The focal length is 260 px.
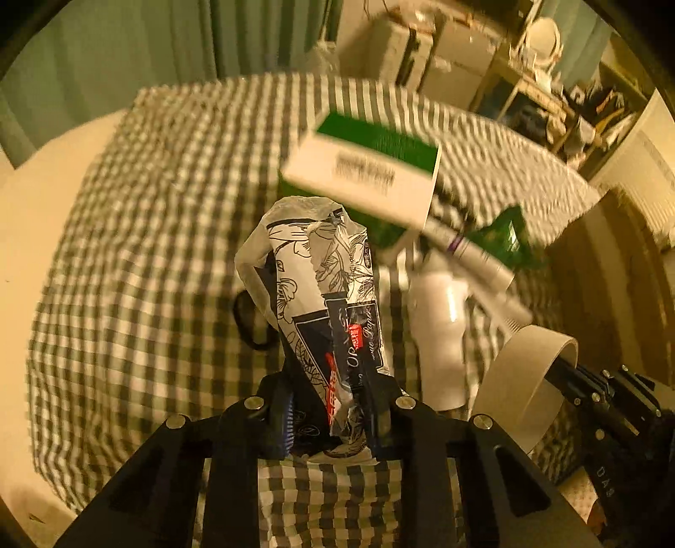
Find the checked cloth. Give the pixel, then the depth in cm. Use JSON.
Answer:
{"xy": [139, 236], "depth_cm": 19.8}

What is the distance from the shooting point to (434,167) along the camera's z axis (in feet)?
0.545

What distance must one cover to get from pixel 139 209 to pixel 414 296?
27.6 centimetres

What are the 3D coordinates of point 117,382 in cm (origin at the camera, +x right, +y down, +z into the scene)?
(-16.9, 7.5, 14.8)

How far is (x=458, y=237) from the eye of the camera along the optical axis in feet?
0.700

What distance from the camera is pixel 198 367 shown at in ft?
0.564

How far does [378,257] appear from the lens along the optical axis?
215 millimetres

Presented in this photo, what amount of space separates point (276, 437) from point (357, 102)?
378 mm

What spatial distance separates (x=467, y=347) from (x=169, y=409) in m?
0.250

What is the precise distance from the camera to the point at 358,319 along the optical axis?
10.4 cm

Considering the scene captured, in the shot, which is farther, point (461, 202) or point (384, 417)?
point (461, 202)

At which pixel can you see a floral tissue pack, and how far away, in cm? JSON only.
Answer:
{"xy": [325, 287], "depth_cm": 9.4}

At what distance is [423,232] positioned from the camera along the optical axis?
227 millimetres

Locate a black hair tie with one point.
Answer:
(249, 321)

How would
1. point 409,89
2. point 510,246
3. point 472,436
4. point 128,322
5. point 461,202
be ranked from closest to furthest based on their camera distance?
point 472,436
point 128,322
point 510,246
point 461,202
point 409,89

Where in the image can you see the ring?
(519, 388)

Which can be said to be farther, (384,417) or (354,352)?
(354,352)

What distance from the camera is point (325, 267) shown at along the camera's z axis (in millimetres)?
97

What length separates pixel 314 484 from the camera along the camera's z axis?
147 mm

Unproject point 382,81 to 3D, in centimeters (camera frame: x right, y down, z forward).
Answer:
(33.0, -124.4, 117.0)

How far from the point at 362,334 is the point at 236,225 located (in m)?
0.166
